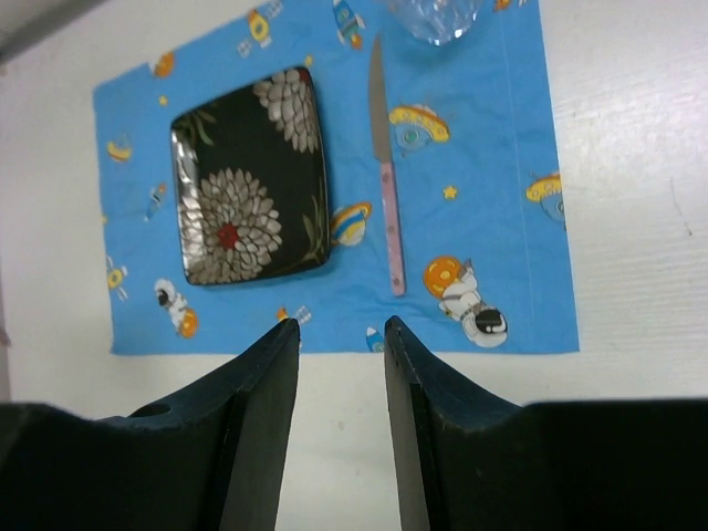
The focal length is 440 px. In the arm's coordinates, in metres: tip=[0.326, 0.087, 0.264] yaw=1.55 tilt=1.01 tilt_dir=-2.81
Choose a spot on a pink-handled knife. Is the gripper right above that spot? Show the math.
Pink-handled knife: pixel (377, 91)
Where the gripper would land: (489, 303)
Error right in the image ≈ -0.090 m
Error up in the image ≈ 0.188 m
Image right, in the arm's axes = (cos(yaw), sin(yaw)) = (cos(1.55), sin(1.55)) = (0.021, 1.000)
Image up, in the arm's axes = (-sin(yaw), cos(yaw)) = (-1.000, 0.021)
Move = error right × image right + error up × image up = -0.090 × (0.021, 1.000) + 0.188 × (-1.000, 0.021) = (-0.190, -0.086) m
Target = tip + move = (0.326, 0.087) + (-0.190, -0.086) = (0.136, 0.001) m
Length of the move = √((-0.190)² + (-0.086)²) = 0.209 m
Lined up (within 0.02 m)? 0.209 ≥ 0.02, so no
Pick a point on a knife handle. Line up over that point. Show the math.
Knife handle: pixel (394, 246)
Where the gripper would land: (489, 303)
Error right in the image ≈ -0.078 m
Error up in the image ≈ 0.049 m
Image right, in the arm's axes = (cos(yaw), sin(yaw)) = (cos(1.55), sin(1.55)) = (0.021, 1.000)
Image up, in the arm's axes = (-sin(yaw), cos(yaw)) = (-1.000, 0.021)
Move = error right × image right + error up × image up = -0.078 × (0.021, 1.000) + 0.049 × (-1.000, 0.021) = (-0.051, -0.077) m
Target = tip + move = (0.326, 0.087) + (-0.051, -0.077) = (0.275, 0.010) m
Length of the move = √((-0.051)² + (-0.077)²) = 0.092 m
Lined up before moving (within 0.02 m)? 0.092 ≥ 0.02, so no
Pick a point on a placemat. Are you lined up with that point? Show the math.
Placemat: pixel (476, 159)
Where the gripper would land: (489, 303)
Error right in the image ≈ -0.006 m
Error up in the image ≈ 0.115 m
Image right, in the arm's axes = (cos(yaw), sin(yaw)) = (cos(1.55), sin(1.55)) = (0.021, 1.000)
Image up, in the arm's axes = (-sin(yaw), cos(yaw)) = (-1.000, 0.021)
Move = error right × image right + error up × image up = -0.006 × (0.021, 1.000) + 0.115 × (-1.000, 0.021) = (-0.115, -0.004) m
Target = tip + move = (0.326, 0.087) + (-0.115, -0.004) = (0.211, 0.083) m
Length of the move = √((-0.115)² + (-0.004)²) = 0.115 m
Lined up (within 0.02 m)? 0.115 ≥ 0.02, so no
